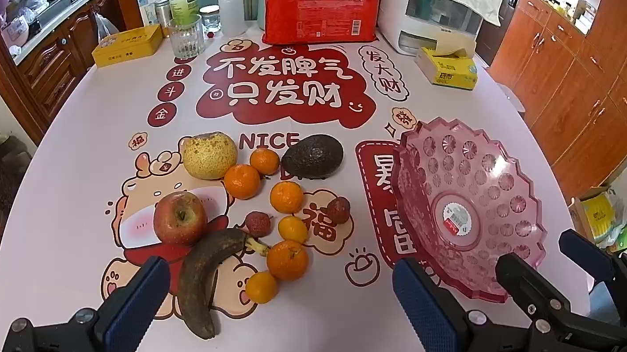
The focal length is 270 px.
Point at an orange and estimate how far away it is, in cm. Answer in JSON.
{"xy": [286, 260], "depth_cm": 27.1}
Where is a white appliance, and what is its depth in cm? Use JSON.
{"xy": [436, 0], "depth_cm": 43.6}
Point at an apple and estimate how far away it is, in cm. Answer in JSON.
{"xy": [178, 217], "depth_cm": 28.0}
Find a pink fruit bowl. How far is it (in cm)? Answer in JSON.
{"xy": [473, 209], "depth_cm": 33.9}
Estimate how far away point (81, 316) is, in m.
0.06
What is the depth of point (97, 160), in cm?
38.5
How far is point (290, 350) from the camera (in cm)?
24.9
